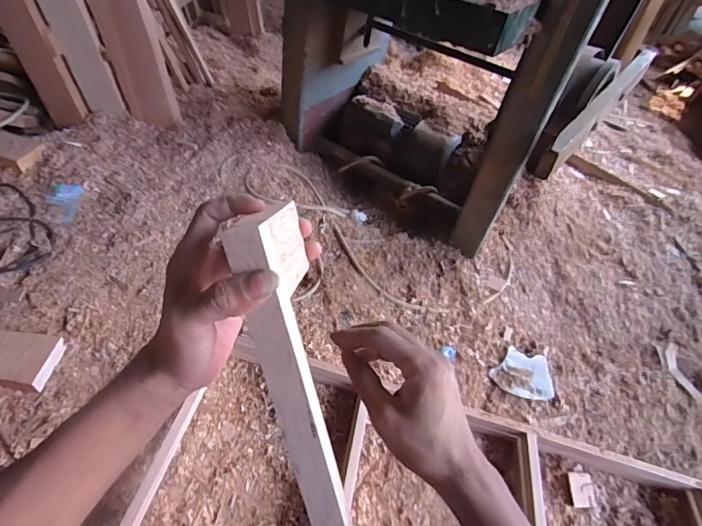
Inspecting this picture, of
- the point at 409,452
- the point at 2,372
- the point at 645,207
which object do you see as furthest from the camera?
the point at 645,207

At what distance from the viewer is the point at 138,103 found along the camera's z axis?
3.796 ft

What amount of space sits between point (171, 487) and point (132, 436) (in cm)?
48.5

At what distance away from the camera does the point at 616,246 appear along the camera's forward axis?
125.8 centimetres

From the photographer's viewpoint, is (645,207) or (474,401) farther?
(645,207)

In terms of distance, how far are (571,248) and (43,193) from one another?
1.37 meters

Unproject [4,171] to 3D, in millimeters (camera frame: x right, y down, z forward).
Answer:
(-924, -243, 1035)

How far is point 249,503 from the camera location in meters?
0.67

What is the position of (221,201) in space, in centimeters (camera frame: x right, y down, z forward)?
(-8.9, -4.2, 27.9)

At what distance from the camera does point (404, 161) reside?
121.6cm

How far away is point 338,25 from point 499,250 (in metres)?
0.69

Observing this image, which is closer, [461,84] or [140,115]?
[140,115]

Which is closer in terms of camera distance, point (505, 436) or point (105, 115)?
point (505, 436)

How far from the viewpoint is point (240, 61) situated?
1608 mm

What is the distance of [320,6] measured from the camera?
991 millimetres

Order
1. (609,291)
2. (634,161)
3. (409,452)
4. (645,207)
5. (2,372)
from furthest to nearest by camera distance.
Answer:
(634,161) > (645,207) > (609,291) > (2,372) > (409,452)

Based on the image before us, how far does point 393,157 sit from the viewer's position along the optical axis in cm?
122.4

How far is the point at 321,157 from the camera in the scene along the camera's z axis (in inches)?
50.45

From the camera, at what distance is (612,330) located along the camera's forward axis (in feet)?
3.39

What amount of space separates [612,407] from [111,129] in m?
1.42

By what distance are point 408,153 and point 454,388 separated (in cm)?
98.3

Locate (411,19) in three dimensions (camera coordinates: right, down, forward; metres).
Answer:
(0.099, -0.412, 0.728)

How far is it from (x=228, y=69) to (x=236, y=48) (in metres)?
0.24
